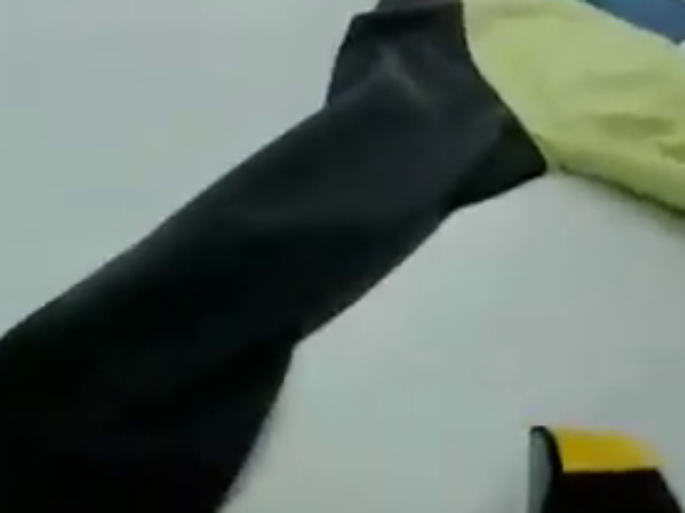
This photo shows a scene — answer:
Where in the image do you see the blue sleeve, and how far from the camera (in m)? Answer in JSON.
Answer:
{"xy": [616, 3], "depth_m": 0.490}

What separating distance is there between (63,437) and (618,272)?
0.805 feet

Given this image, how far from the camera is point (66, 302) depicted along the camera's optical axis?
0.496ft

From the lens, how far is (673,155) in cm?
30.2

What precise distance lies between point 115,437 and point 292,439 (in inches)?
2.15

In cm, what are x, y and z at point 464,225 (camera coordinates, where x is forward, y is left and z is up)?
(23.0, -5.5, 1.3)

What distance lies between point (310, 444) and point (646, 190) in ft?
0.760

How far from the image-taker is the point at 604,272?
23.3cm

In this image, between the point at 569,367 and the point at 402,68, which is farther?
the point at 402,68

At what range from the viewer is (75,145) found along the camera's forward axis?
0.208 meters

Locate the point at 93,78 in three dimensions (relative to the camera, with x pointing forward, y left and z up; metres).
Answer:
(0.237, 0.126, 0.092)

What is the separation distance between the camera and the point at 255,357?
0.165 m

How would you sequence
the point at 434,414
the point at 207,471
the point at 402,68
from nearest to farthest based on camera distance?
the point at 207,471 < the point at 434,414 < the point at 402,68

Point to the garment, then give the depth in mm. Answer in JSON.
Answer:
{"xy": [404, 138], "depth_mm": 247}

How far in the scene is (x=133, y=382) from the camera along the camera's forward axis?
0.481 feet

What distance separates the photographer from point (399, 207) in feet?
0.718

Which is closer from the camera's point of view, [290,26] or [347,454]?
[347,454]

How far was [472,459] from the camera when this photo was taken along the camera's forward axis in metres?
0.168

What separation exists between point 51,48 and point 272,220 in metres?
0.176
